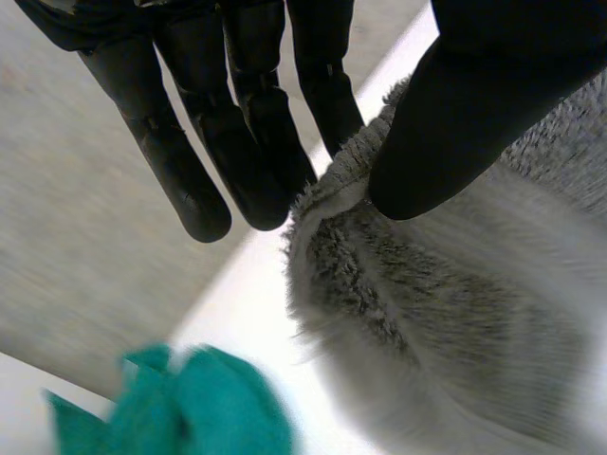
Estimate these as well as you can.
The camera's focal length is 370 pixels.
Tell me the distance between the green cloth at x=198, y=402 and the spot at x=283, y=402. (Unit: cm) 9.2 cm
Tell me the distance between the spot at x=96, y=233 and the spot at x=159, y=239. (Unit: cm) 9.2 cm
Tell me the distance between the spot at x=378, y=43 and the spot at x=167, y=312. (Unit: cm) 63.0 cm
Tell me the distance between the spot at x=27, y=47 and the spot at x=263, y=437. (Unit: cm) 57.2 cm
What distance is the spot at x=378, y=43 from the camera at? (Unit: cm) 71.3 cm
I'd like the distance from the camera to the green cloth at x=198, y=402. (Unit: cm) 35.0 cm
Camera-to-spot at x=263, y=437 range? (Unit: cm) 28.4 cm
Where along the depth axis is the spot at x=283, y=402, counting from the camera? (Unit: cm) 31.2 cm
